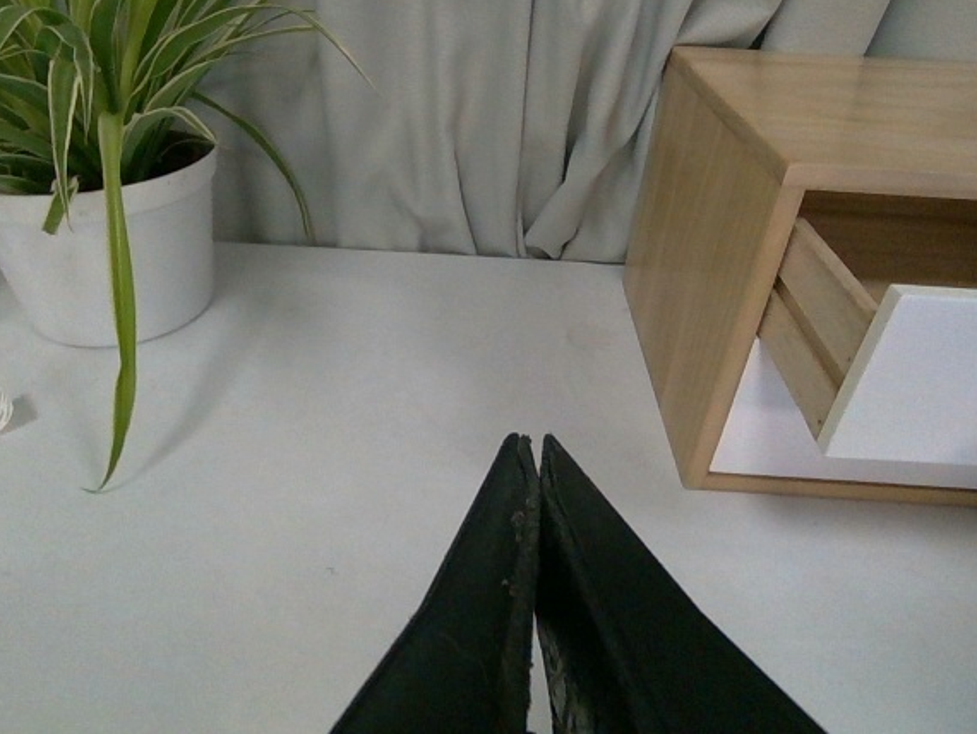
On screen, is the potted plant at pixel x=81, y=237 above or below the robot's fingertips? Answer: above
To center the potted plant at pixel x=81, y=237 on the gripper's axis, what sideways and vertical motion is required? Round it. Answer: left 10 in and down 4 in
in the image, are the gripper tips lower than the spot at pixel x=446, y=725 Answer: no
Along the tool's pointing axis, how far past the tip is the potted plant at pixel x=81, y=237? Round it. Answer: approx. 14 in
